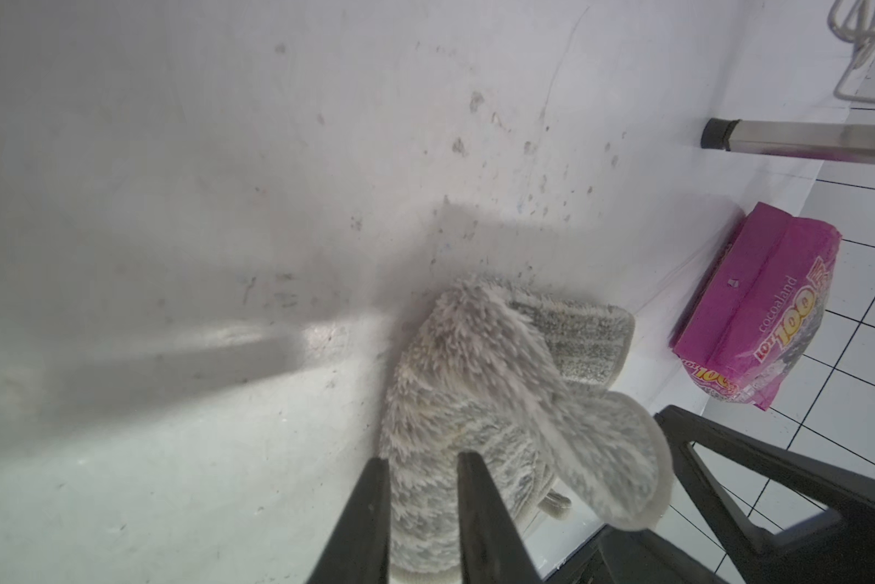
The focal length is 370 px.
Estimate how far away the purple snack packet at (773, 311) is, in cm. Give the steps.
Real span ≈ 8.9 cm
Endpoints: (711, 276), (813, 334)
Apparent span = sqrt((813 - 711)^2 + (334 - 276)^2) = 117 px
Depth = focal length * real span / apparent span = 370 * 8.9 / 117 = 28.1 cm
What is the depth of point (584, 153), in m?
0.145
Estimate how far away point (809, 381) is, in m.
0.476
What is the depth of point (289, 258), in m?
0.092
